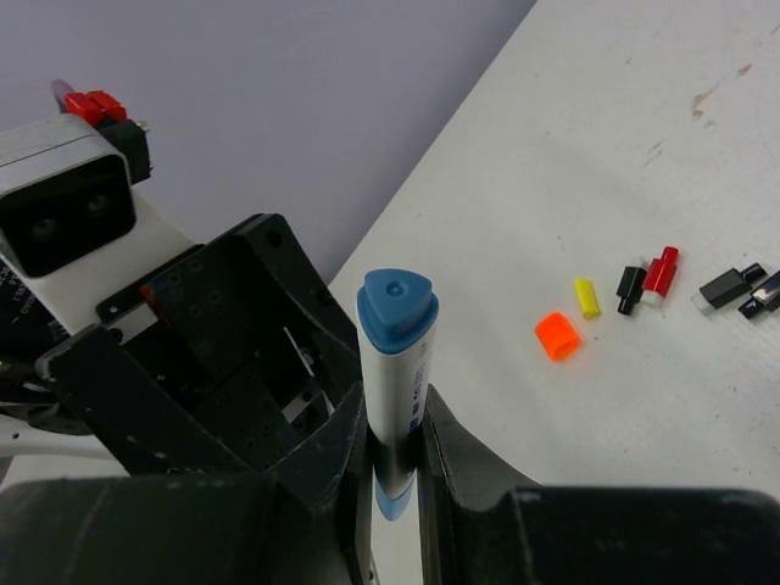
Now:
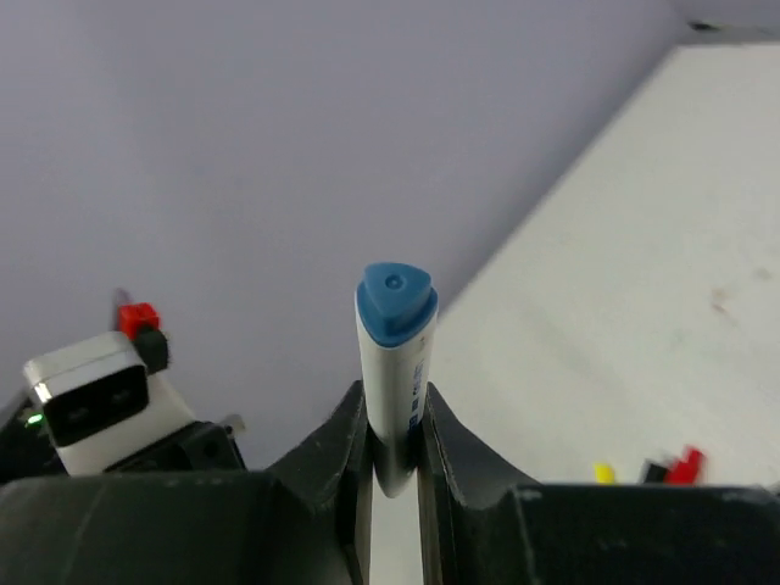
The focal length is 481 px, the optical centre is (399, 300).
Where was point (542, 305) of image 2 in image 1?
[516, 141]
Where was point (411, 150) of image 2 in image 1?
out of view
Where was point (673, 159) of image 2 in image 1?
out of view
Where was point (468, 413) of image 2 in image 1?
[445, 259]
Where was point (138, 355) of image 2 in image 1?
moved
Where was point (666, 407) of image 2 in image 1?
[644, 216]
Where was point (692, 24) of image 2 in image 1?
out of view
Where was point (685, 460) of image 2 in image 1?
[663, 258]
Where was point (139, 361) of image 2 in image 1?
moved
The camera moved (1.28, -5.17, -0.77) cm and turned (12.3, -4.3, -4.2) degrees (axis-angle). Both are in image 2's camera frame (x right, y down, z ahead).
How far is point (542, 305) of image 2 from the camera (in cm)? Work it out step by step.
Same point in image 1: (516, 141)
Lens distortion: small
Without the rotation = (516, 141) rotated by (-12.3, 4.3, 4.2) degrees = (556, 257)
Shift in y = 257 − 305 = -48 px
Pixels from centre = 257 − 300 = -43 px
Depth = (focal length × move down − pixels from centre × move ahead) ÷ shift = (481 × (-5.17) − (-43) × (-0.77)) ÷ (-48) = (-2486.77 − 33.11) ÷ (-48) = -2519.88 ÷ (-48) = 52.5 cm
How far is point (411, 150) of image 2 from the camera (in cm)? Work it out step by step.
Same point in image 1: out of view, so can't triangulate
Depth by eye ≈ 60.5 cm
